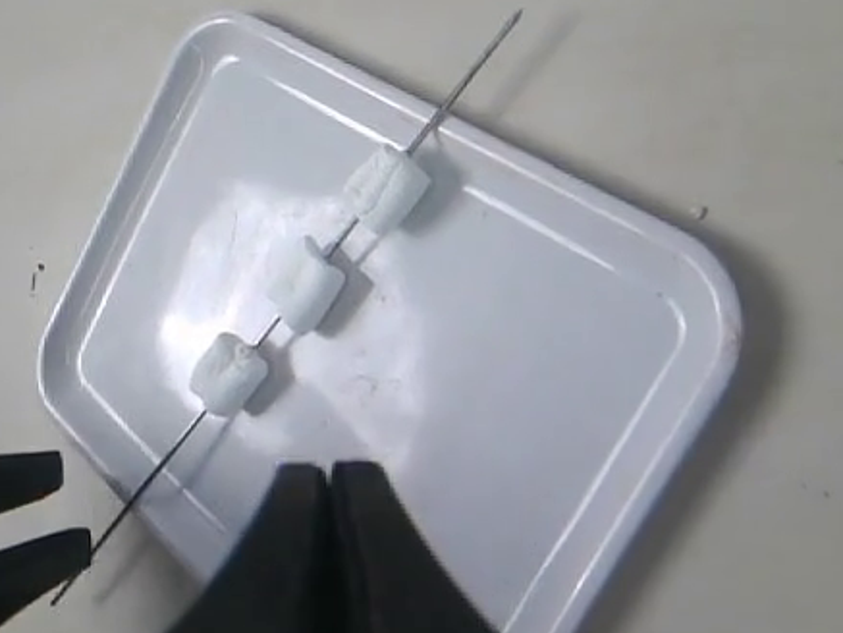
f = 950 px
Should the TCP slide left or right to align with the tray @ (527,348)? Return JSON.
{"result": "right"}

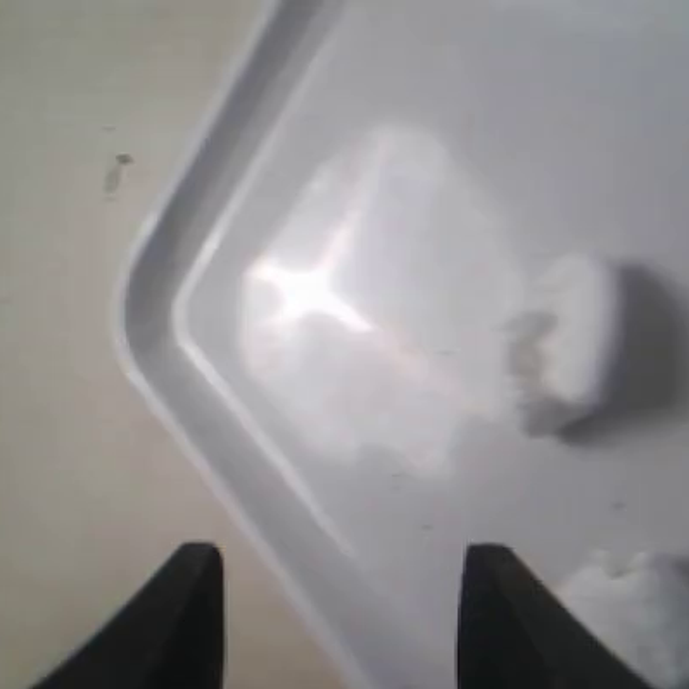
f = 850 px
Should the TCP slide left or right to align with the tray @ (398,159)? Return JSON.
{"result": "right"}

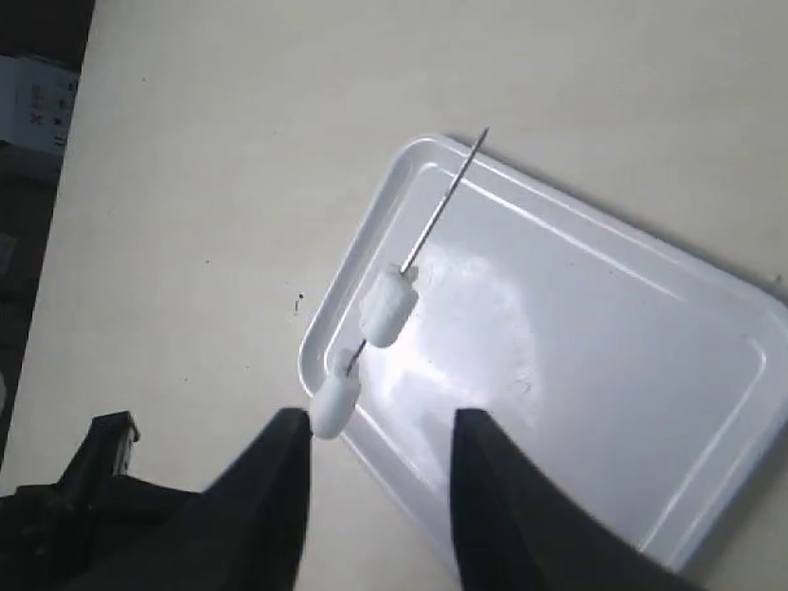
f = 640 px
Should the TCP slide left or right to align with the tray @ (639,370)? Return JSON.
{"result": "right"}

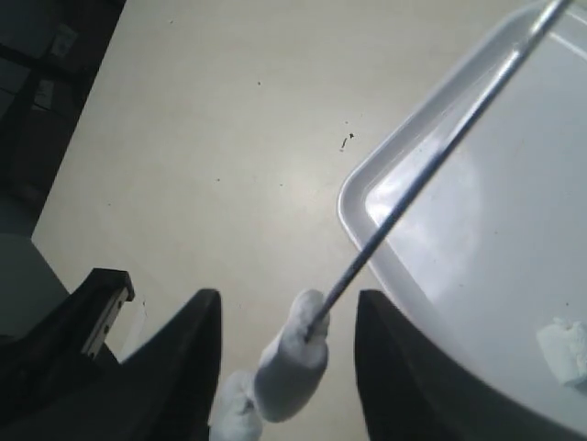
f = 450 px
Should the TCP slide left or right to align with the tray @ (481,262)? Return JSON.
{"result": "right"}

